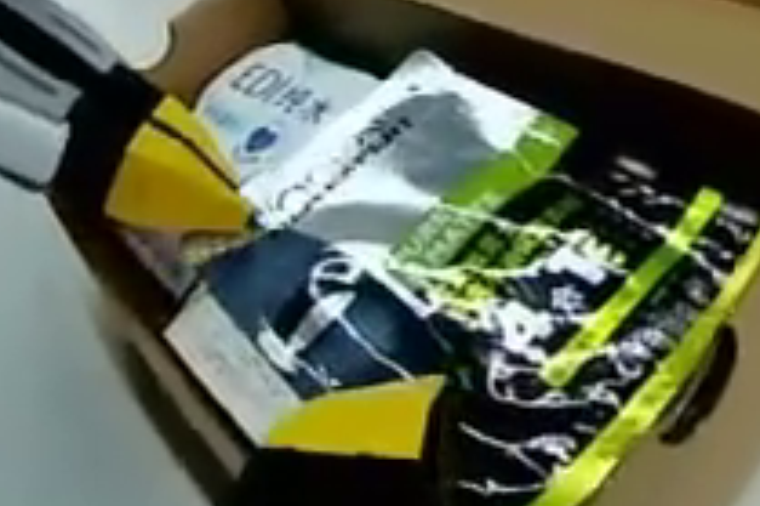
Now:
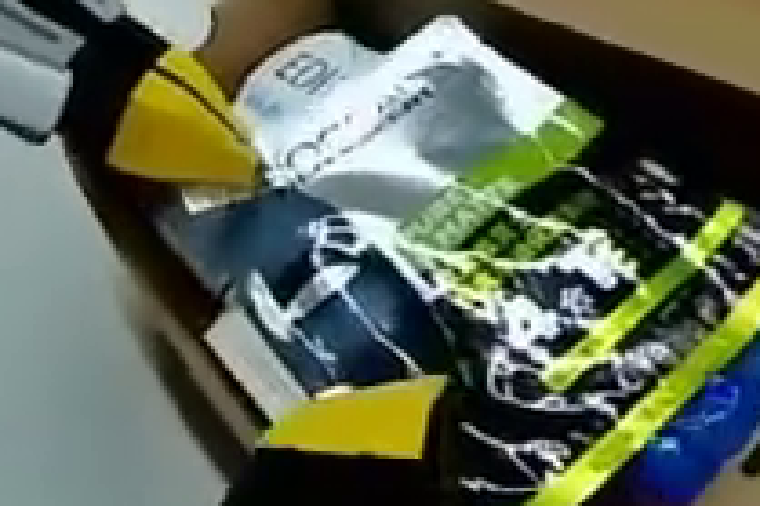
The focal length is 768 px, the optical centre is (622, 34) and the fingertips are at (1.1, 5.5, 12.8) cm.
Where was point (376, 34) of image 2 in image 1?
[331, 45]
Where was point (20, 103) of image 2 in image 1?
[18, 153]
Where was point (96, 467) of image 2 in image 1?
[86, 489]
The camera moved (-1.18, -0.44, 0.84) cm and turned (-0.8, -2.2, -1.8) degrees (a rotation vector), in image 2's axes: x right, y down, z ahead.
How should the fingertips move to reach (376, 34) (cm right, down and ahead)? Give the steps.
Match in image 1: (331, 45)
Lens distortion: too large to triangulate
Estimated depth ~ 33.6 cm
Right of the camera ~ -11.2 cm
Down from the camera ~ 0.0 cm
Offset = (right, down, depth) - fingertips = (-11.2, 0.0, 33.6) - (1.1, 5.5, 12.8) = (-12.3, -5.5, 20.8) cm
If I closed now, would that point be between the fingertips? no
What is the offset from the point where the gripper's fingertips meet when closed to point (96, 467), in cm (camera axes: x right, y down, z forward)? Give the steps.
Match in image 1: (86, 489)
Lens distortion: too large to triangulate
Estimated depth ~ 21.4 cm
Right of the camera ~ -20.8 cm
Down from the camera ~ 17.1 cm
Offset = (right, down, depth) - fingertips = (-20.8, 17.1, 21.4) - (1.1, 5.5, 12.8) = (-21.9, 11.6, 8.6) cm
If I closed now, would that point be between the fingertips? no
